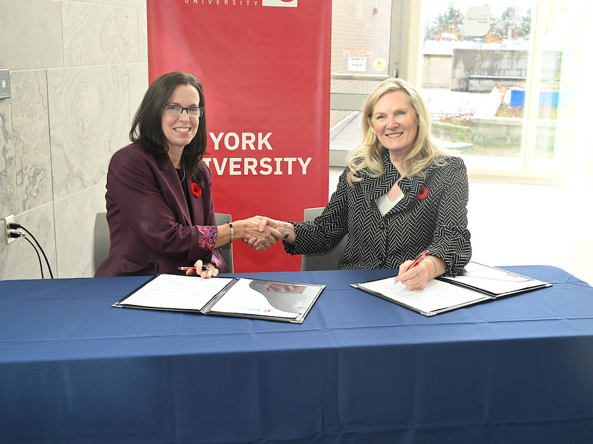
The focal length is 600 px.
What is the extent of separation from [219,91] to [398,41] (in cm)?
402

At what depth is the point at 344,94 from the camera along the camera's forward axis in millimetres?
6331

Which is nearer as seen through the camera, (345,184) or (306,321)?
(306,321)

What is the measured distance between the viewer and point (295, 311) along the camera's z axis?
5.26 ft

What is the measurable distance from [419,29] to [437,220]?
532 cm

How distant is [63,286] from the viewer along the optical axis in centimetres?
181

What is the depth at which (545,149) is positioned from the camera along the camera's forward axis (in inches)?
280

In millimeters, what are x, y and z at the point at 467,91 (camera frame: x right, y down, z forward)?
(2057, -1578, 7251)

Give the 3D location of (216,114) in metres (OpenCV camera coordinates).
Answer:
(-0.39, -0.53, 2.98)

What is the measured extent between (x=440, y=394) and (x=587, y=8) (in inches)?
245

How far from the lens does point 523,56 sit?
6.96m

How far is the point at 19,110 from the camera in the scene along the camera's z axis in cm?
266

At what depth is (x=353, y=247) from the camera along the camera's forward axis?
2266 millimetres

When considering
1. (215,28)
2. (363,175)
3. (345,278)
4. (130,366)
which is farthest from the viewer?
(215,28)

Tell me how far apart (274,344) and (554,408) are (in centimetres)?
72

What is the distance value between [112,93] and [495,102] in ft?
16.6

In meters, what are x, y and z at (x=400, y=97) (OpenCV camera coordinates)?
(0.38, -0.45, 2.18)

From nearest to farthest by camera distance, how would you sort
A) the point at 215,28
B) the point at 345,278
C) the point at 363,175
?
the point at 345,278 → the point at 363,175 → the point at 215,28

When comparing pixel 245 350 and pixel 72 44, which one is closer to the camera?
pixel 245 350

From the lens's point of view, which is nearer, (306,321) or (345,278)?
(306,321)

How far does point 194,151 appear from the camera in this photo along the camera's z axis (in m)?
2.37

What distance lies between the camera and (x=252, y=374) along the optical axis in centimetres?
140

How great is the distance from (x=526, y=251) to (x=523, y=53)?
3320 mm
